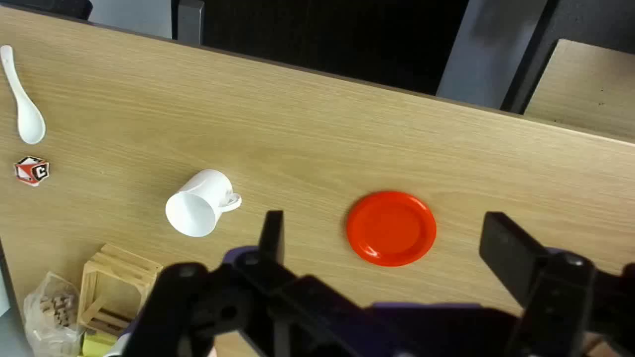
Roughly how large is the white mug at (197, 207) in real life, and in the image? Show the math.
Real size ≈ 10.2 cm
Edge pixels: (175, 228), (228, 180)
Size in the image = sqrt((228 - 175)^2 + (228 - 180)^2) = 72 px
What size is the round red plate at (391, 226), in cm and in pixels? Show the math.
Real size ≈ 13.3 cm
Edge pixels: (347, 228), (435, 228)
Size in the image = 435 - 347 = 88 px
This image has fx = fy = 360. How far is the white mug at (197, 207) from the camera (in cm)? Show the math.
Distance from the camera = focal length * real size / size in the image = 360 * 10.2 / 72 = 51.0 cm
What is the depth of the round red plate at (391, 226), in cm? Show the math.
Distance from the camera = focal length * real size / size in the image = 360 * 13.3 / 88 = 54.4 cm
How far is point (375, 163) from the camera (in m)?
0.522
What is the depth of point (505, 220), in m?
0.146
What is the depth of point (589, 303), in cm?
9.0
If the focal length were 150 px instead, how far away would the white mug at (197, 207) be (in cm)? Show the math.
Distance from the camera = focal length * real size / size in the image = 150 * 10.2 / 72 = 21.2 cm
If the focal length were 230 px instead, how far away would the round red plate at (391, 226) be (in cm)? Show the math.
Distance from the camera = focal length * real size / size in the image = 230 * 13.3 / 88 = 34.8 cm
